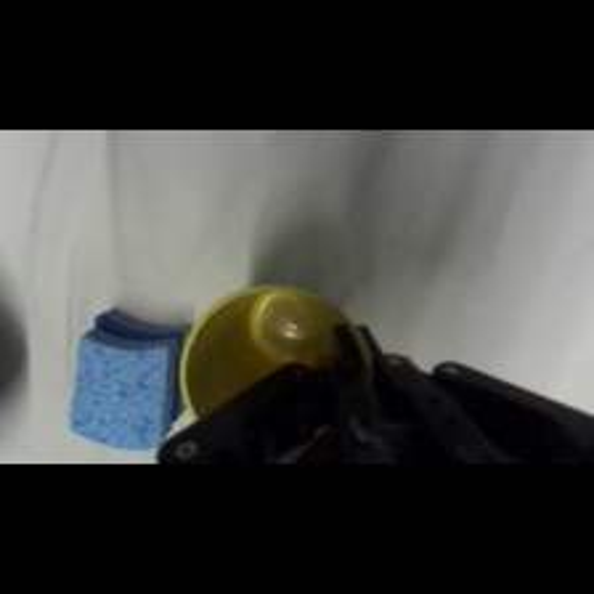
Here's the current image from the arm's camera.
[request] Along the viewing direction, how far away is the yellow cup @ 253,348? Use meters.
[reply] 0.197 meters
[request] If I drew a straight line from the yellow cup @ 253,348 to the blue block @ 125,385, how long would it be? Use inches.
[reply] 3.1 inches
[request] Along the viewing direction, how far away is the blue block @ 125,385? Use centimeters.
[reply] 19.0 centimeters
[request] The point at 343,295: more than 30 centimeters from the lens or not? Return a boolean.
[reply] false
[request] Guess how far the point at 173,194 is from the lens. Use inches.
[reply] 7.8 inches
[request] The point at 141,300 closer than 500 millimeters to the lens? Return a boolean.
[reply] true
